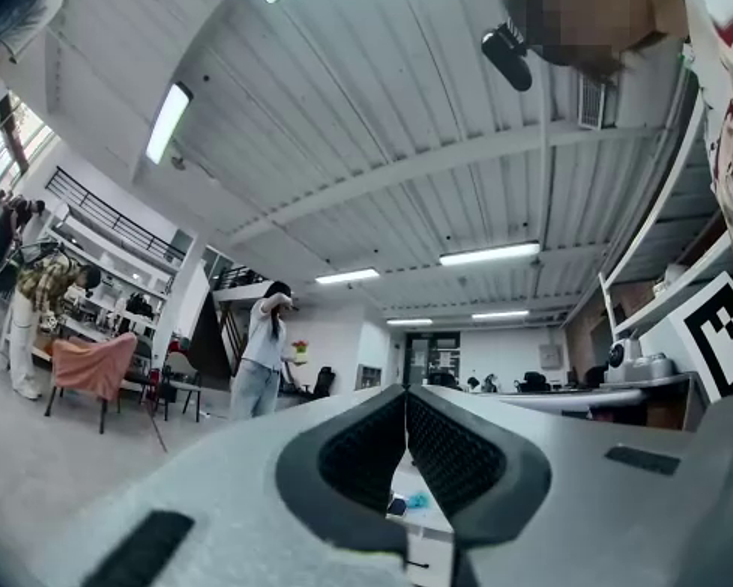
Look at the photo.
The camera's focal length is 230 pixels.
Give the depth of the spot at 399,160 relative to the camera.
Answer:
206.5 centimetres
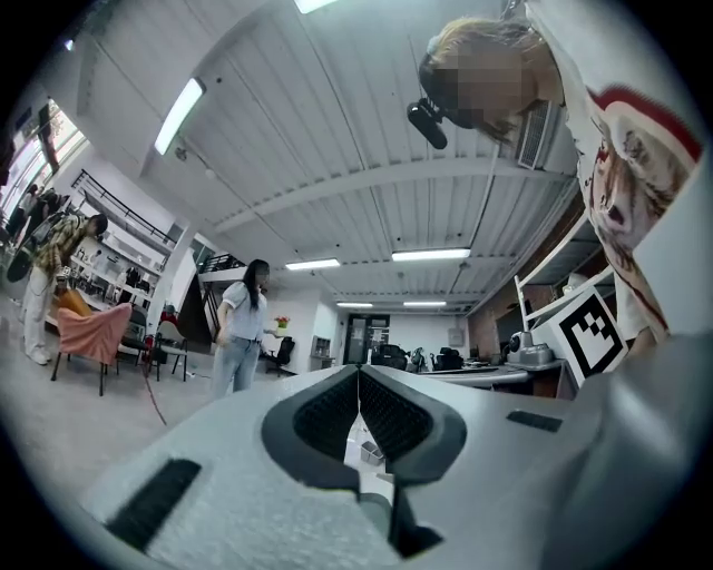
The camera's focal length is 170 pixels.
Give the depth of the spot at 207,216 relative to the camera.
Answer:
283.3 centimetres
